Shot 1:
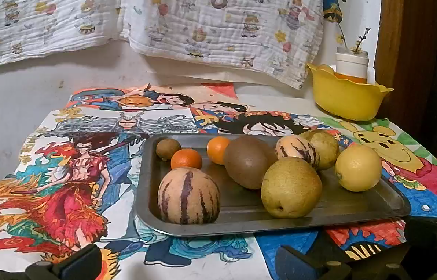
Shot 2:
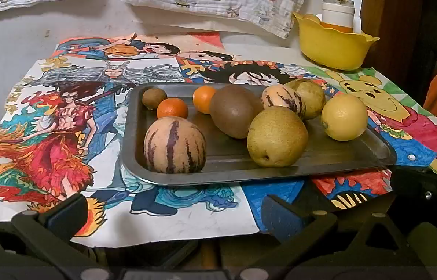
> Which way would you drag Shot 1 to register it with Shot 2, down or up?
Up.
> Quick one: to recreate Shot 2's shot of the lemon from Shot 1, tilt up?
No.
